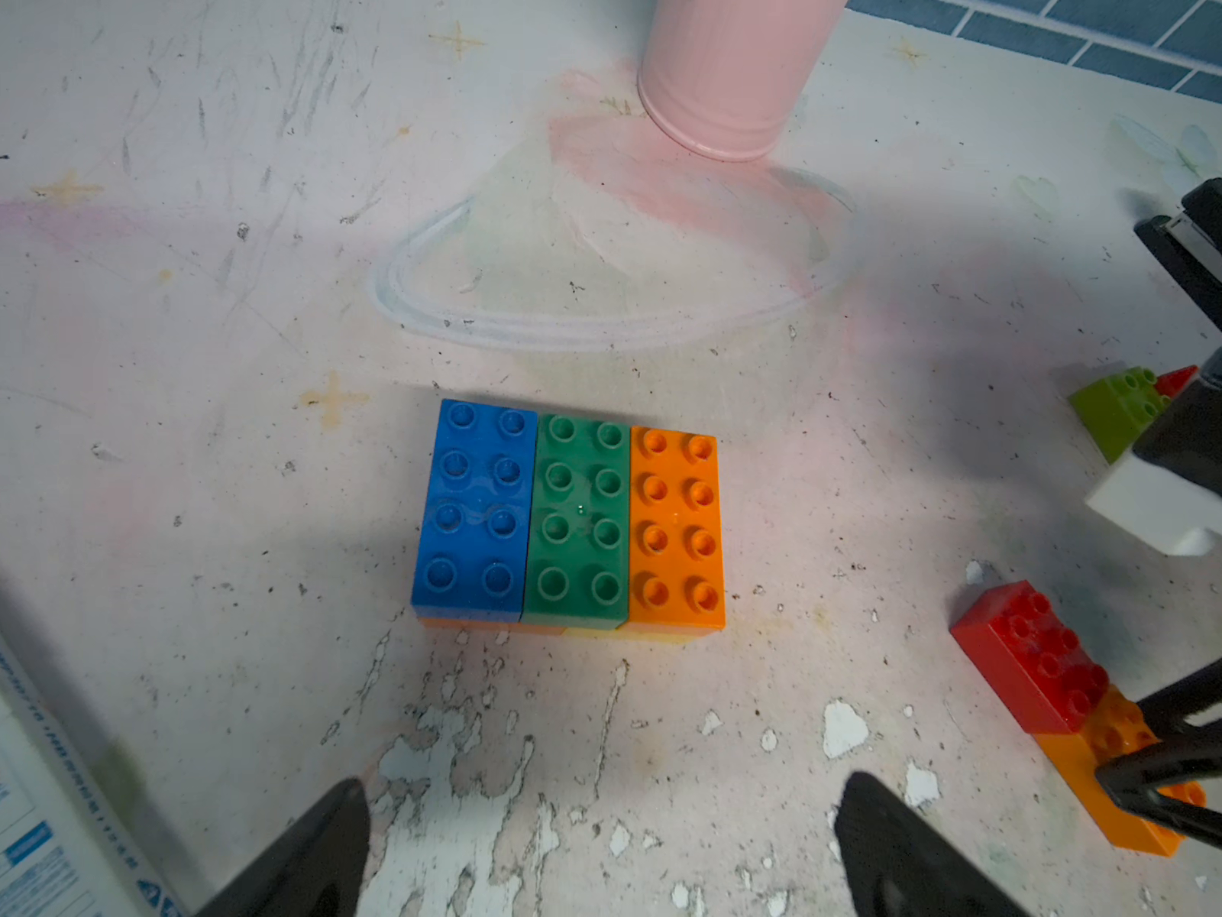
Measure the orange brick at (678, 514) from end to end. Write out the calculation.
Physical size ≈ 6.5 cm
Edge pixels: (671, 634), (684, 433)
Size in pixels = √((684 - 671)² + (634 - 433)²) = 201 px
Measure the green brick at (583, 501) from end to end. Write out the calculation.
Physical size ≈ 6.5 cm
Edge pixels: (573, 626), (591, 420)
Size in pixels = √((591 - 573)² + (626 - 420)²) = 207 px
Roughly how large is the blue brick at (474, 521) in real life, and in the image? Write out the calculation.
Physical size ≈ 6.5 cm
Edge pixels: (465, 619), (486, 405)
Size in pixels = √((486 - 465)² + (619 - 405)²) = 215 px
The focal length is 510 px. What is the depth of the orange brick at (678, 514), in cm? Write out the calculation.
Depth = focal length × physical size / size in pixels = 510 × 6.5 / 201 = 16.5 cm
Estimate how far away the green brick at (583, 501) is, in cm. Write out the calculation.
Depth = focal length × physical size / size in pixels = 510 × 6.5 / 207 = 16.0 cm
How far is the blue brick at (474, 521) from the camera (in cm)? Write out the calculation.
Depth = focal length × physical size / size in pixels = 510 × 6.5 / 215 = 15.4 cm
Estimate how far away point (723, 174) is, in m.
0.291
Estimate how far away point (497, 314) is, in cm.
23.0
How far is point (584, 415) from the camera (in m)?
0.222
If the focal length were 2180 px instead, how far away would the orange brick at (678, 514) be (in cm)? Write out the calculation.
Depth = focal length × physical size / size in pixels = 2180 × 6.5 / 201 = 70.5 cm
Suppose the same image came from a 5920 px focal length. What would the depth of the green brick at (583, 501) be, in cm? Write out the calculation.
Depth = focal length × physical size / size in pixels = 5920 × 6.5 / 207 = 185.9 cm
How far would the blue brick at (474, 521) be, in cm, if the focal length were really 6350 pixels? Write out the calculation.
Depth = focal length × physical size / size in pixels = 6350 × 6.5 / 215 = 192.0 cm
